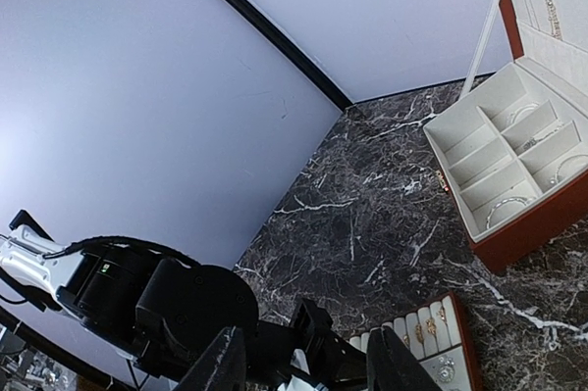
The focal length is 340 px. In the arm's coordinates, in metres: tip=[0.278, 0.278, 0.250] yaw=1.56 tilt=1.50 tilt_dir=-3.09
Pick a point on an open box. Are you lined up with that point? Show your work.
Open box: pixel (550, 211)
Going straight down, the gripper lands: below the image
Offset right in the image ≈ 0.117 m
Offset up in the image ≈ 0.142 m
Image right, in the arm's axes = (cos(yaw), sin(yaw)) = (cos(1.56), sin(1.56)) = (0.011, 1.000)
Image up, in the arm's axes = (-sin(yaw), cos(yaw)) = (-1.000, 0.011)
Move = offset right · image right + offset up · image up = 0.117 · (0.011, 1.000) + 0.142 · (-1.000, 0.011) = (-0.141, 0.119) m
New position = tip + move = (0.278, 0.278) + (-0.141, 0.119) = (0.137, 0.397) m
Distance to move = √((-0.141)² + 0.119²) = 0.185 m
Lined up (within 0.02 m)? 0.185 ≥ 0.02, so no
